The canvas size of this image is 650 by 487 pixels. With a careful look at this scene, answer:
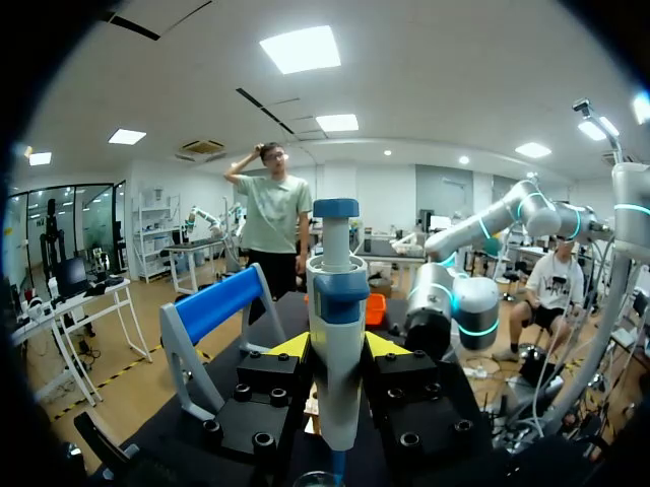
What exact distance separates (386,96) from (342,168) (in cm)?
330.6

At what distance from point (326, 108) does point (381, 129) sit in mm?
1175

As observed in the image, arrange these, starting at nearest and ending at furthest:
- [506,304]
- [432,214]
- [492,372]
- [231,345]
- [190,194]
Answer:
[231,345] < [492,372] < [506,304] < [190,194] < [432,214]

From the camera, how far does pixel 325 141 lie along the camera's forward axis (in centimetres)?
376.1

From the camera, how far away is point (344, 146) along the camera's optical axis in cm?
401.4

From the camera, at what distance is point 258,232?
4.508 feet

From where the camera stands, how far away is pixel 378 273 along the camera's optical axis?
306.9cm

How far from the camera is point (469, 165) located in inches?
174.29

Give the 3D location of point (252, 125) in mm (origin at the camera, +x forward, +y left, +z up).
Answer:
(2803, 1327, 2051)

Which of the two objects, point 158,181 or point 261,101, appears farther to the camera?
point 158,181

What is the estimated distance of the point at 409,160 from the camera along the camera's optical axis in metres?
4.86

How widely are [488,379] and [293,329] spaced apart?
1.57 metres

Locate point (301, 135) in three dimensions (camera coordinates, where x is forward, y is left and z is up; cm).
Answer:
(352.3, 64.1, 219.3)

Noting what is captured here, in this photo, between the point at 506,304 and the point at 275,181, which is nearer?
the point at 275,181

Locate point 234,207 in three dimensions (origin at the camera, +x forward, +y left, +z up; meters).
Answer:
(3.376, 1.756, 0.805)

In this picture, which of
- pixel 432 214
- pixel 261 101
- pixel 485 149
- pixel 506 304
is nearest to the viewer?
pixel 261 101

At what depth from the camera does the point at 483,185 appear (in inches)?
191.04

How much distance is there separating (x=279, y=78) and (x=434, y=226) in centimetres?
461.8

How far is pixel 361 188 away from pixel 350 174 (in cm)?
46.0

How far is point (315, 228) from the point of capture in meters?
4.98

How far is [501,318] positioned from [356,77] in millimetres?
3326

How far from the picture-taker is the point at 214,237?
3317mm
